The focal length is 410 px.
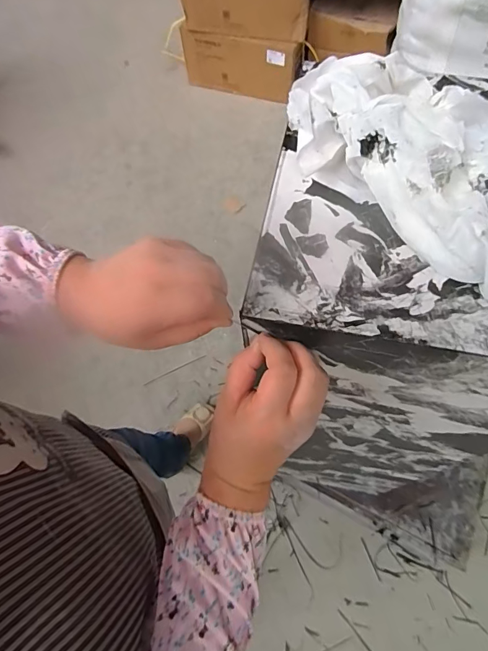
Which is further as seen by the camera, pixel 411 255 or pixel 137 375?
pixel 137 375

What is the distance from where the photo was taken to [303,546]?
1219 mm

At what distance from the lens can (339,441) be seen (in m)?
0.639

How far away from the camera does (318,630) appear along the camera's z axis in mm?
1130

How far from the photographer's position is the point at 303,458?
818 mm

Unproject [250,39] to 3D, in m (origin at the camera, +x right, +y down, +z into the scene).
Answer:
(0.033, -1.341, 1.828)

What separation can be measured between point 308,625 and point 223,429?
1.094 meters

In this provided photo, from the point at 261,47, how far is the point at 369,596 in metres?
2.148

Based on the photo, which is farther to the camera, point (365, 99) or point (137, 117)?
point (137, 117)

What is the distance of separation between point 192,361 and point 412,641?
989mm

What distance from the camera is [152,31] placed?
7.037 ft

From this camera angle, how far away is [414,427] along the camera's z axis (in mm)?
491

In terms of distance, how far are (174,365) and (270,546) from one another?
2.079 ft

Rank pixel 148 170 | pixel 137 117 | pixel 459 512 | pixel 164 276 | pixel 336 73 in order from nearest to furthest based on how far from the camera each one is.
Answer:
1. pixel 164 276
2. pixel 336 73
3. pixel 459 512
4. pixel 148 170
5. pixel 137 117

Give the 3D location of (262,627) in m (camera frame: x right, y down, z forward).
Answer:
(0.055, 0.802, 1.152)

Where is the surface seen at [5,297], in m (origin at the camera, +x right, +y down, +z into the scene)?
(-0.178, -0.022, 0.318)

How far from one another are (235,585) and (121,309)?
225 mm

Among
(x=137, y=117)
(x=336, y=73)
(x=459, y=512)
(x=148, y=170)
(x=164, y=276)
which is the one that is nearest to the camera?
(x=164, y=276)

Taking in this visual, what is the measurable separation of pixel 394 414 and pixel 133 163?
1727 millimetres

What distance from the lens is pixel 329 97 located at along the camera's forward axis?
0.337 metres

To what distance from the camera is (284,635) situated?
3.736ft

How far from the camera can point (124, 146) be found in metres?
1.877

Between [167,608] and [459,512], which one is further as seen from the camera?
[459,512]
